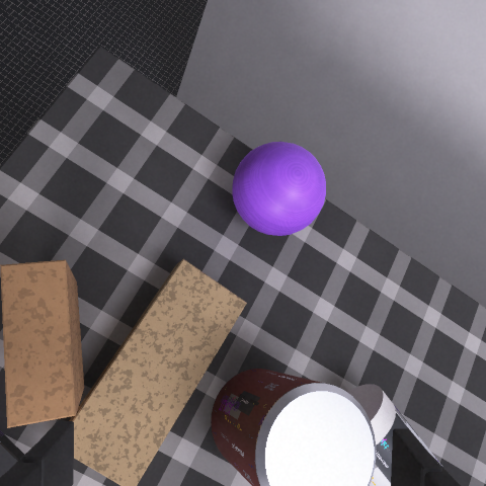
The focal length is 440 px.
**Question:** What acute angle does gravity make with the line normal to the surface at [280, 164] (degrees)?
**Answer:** 22

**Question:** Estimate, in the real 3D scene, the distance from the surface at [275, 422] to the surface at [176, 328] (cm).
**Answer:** 10.1

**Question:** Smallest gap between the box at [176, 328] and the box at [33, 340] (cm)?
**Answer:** 0.5

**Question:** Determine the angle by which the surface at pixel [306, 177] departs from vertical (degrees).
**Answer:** 79

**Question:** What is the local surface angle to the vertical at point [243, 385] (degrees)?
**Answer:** 0

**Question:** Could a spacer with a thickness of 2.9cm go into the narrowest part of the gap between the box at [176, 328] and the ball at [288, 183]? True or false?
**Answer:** True

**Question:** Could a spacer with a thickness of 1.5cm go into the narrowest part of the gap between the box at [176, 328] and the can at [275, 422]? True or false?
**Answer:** True

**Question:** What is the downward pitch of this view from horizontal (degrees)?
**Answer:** 69

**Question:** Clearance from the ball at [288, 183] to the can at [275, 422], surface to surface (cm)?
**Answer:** 10.2

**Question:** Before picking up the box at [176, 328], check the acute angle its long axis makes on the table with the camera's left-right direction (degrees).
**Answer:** 58

